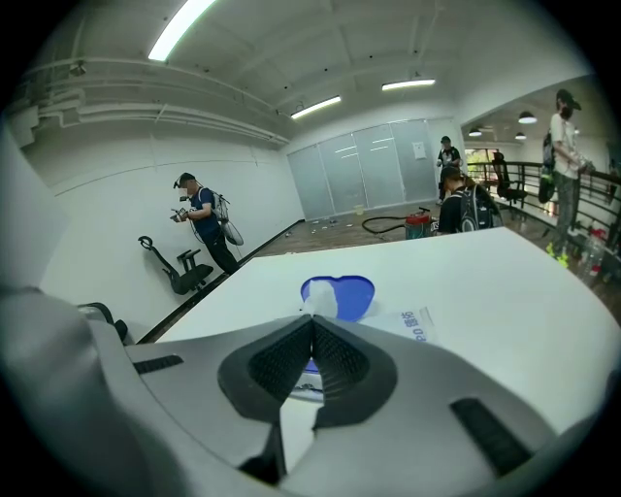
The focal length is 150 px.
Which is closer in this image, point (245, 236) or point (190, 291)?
point (190, 291)

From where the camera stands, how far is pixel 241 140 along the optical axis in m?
2.894

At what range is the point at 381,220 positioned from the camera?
112.64 inches

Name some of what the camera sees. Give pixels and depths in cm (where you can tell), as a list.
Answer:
- wet wipe (319, 299)
- blue lid (339, 291): 20.6 cm

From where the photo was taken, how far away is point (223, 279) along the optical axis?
226.7 centimetres

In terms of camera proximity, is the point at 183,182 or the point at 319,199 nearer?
the point at 183,182

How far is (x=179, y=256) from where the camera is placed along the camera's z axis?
5.497 ft

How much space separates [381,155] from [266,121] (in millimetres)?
3350

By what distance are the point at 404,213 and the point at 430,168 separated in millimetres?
1738

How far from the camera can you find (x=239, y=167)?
2876mm

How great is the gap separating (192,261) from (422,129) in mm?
5560

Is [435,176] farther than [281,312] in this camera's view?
Yes

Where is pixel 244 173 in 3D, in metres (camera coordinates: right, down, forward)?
(-1.570, -1.658, 2.989)

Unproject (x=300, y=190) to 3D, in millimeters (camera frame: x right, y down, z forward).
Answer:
(-403, -1795, 4620)

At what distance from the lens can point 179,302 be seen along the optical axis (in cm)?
161.5

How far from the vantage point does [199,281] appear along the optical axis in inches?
60.86

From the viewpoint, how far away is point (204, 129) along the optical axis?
205.1cm

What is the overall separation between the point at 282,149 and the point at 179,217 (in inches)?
163.32
